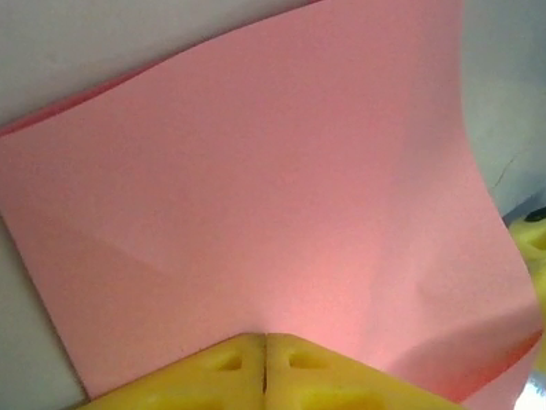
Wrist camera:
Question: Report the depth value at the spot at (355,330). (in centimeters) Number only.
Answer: 11.5

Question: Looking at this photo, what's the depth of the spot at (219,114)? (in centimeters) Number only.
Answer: 7.5

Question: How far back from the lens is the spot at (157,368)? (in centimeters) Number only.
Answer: 8.1

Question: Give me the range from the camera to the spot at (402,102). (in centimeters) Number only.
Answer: 10.4

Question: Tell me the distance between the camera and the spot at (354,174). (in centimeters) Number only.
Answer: 10.0

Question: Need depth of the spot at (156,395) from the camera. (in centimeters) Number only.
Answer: 7.3

